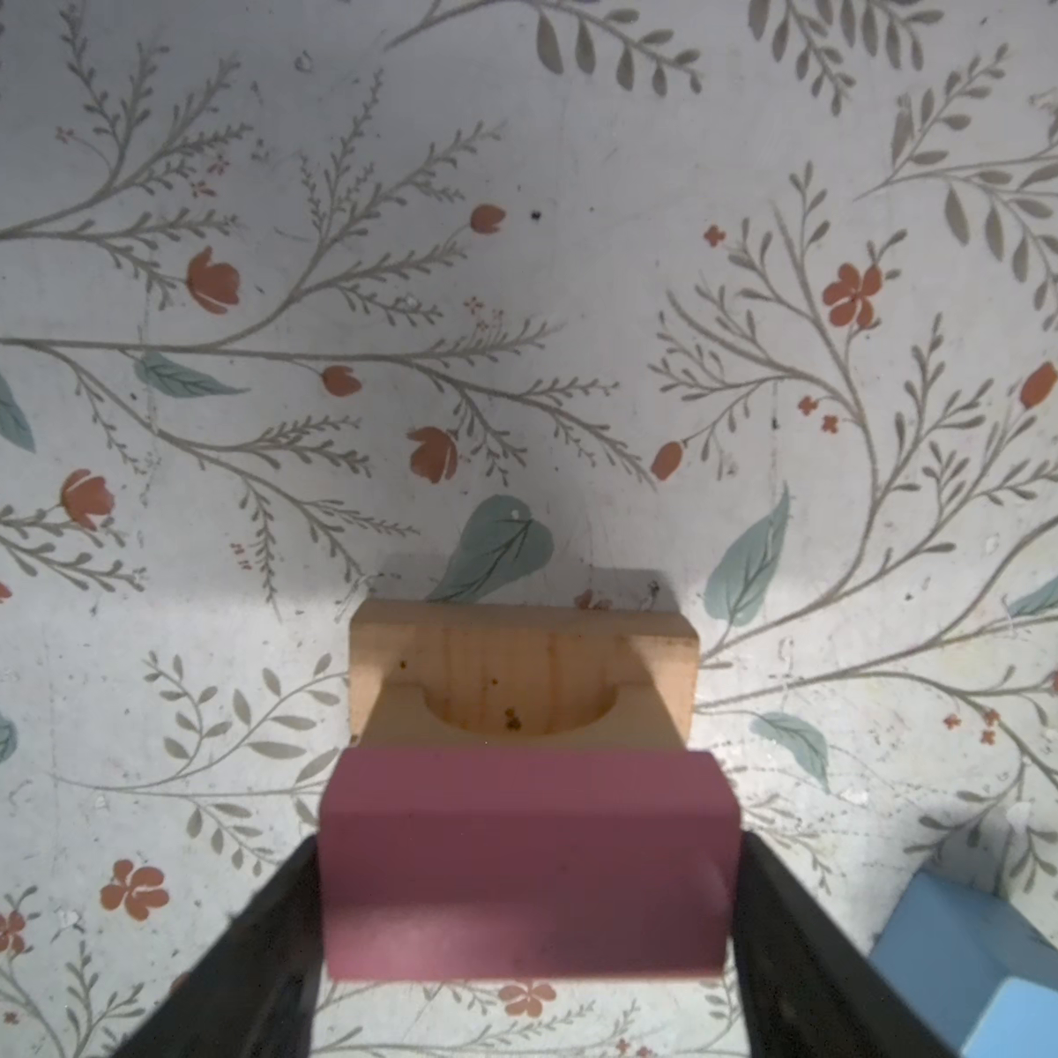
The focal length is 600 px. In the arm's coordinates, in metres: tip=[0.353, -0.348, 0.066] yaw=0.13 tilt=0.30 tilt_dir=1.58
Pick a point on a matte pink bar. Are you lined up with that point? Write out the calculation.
Matte pink bar: at (507, 861)
Going straight down, the gripper lands at: (524, 873)
Gap right in the picture: about -0.002 m
Gap up in the picture: about 0.007 m
Picture right, in the arm's axes = (cos(yaw), sin(yaw)) = (cos(0.13), sin(0.13)) = (0.992, 0.130)
Picture up, in the arm's axes = (-sin(yaw), cos(yaw)) = (-0.130, 0.992)
Move = gap right * picture right + gap up * picture up = -0.002 * (0.992, 0.130) + 0.007 * (-0.130, 0.992) = (-0.003, 0.007) m
New position = tip + move = (0.353, -0.348) + (-0.003, 0.007) = (0.350, -0.341) m
Length of the move = sqrt((-0.003)^2 + 0.007^2) = 0.008 m
Lined up (within 0.02 m)? 0.008 < 0.02, so yes
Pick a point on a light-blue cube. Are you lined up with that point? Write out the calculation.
Light-blue cube: at (983, 979)
Going straight down, the gripper lands at: (524, 873)
Gap right in the picture: about 0.103 m
Gap up in the picture: about -0.050 m
Picture right, in the arm's axes = (cos(yaw), sin(yaw)) = (cos(0.13), sin(0.13)) = (0.992, 0.130)
Picture up, in the arm's axes = (-sin(yaw), cos(yaw)) = (-0.130, 0.992)
Move = gap right * picture right + gap up * picture up = 0.103 * (0.992, 0.130) + (-0.050) * (-0.130, 0.992) = (0.109, -0.036) m
New position = tip + move = (0.353, -0.348) + (0.109, -0.036) = (0.462, -0.384) m
Length of the move = sqrt(0.109^2 + (-0.036)^2) = 0.115 m
Lined up (within 0.02 m)? 0.115 >= 0.02, so no
